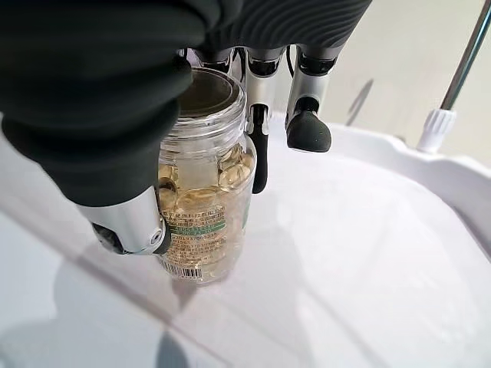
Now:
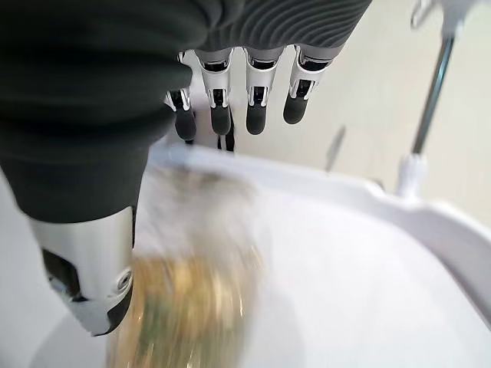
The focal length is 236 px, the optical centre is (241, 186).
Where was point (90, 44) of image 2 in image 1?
on the gripper
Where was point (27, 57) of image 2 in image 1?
on the gripper
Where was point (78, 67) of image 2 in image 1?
on the gripper
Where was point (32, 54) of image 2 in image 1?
on the gripper
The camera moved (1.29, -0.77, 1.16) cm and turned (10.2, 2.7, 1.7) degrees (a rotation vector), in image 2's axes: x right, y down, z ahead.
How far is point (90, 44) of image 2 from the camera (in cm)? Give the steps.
Match in image 1: it moves with the camera, so can't triangulate
Estimated depth ≈ 3.8 cm
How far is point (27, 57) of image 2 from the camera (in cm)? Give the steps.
Match in image 1: it moves with the camera, so can't triangulate
Estimated depth ≈ 3.6 cm
